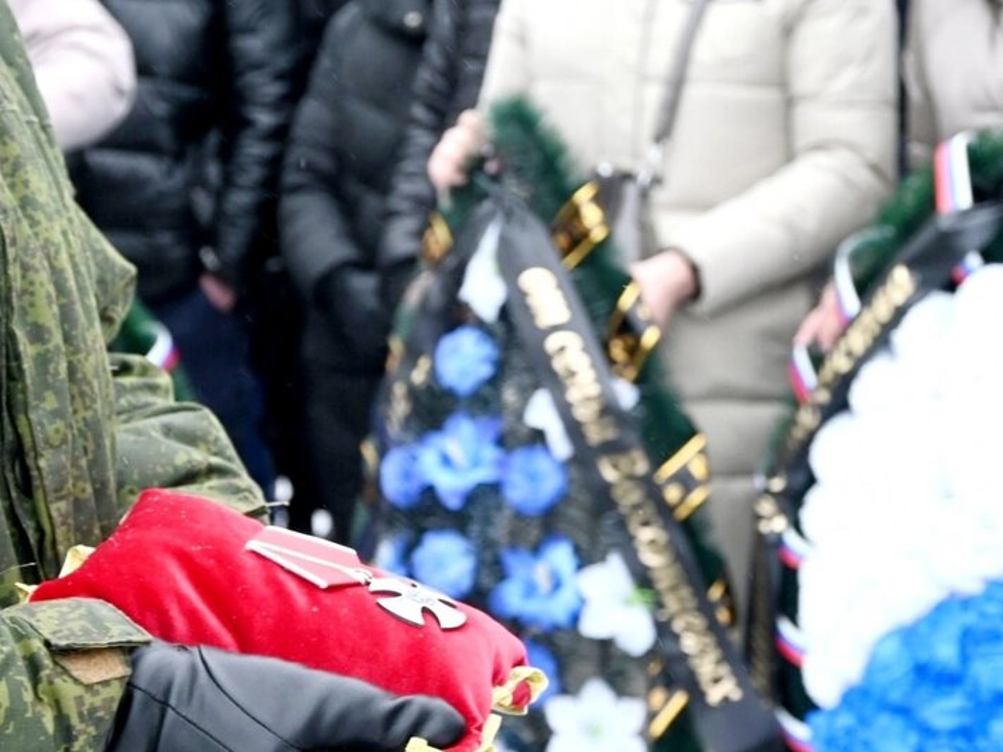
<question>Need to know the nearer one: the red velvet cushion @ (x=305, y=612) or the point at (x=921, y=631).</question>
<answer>red velvet cushion @ (x=305, y=612)</answer>
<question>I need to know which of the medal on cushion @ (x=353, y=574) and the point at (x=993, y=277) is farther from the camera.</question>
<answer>point at (x=993, y=277)</answer>
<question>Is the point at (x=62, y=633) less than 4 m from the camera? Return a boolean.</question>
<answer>true</answer>
